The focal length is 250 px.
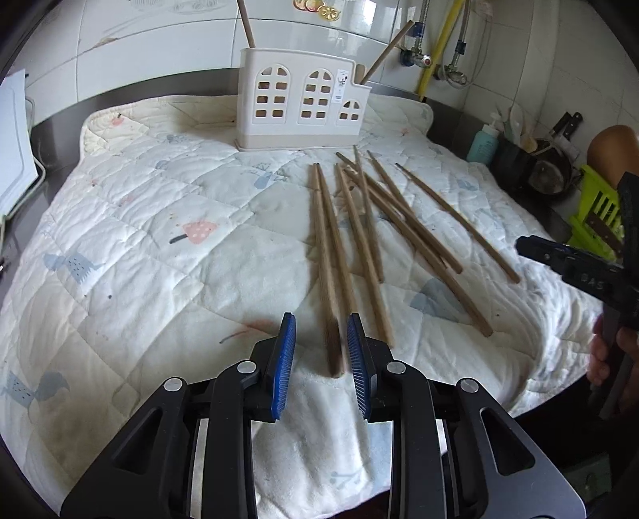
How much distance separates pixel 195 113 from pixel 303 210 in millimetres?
322

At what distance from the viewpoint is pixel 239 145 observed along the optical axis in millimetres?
300

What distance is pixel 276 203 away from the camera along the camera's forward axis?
0.213m

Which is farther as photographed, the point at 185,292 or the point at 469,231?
the point at 469,231

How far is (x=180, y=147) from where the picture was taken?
28.8cm

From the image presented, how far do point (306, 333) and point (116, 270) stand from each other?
140 millimetres

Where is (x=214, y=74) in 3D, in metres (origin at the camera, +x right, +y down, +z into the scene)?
(-0.190, -0.323, 0.313)

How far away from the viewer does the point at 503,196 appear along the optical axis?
36.8cm

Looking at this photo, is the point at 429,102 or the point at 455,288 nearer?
the point at 455,288

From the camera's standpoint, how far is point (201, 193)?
0.683ft

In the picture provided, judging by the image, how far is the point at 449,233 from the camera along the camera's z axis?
0.226 meters

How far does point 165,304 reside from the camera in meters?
0.123

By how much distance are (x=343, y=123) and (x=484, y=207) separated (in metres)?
0.244

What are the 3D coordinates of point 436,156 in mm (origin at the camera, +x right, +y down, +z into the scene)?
(234, -209, 436)

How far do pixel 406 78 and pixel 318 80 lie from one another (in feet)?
1.170

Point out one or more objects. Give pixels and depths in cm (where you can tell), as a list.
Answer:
- green rack [599, 212]
- white quilted cloth [159, 248]: 15.2 cm
- white plastic utensil holder [299, 105]: 27.8 cm

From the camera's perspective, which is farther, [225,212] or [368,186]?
[368,186]

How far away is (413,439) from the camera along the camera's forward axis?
0.146 ft
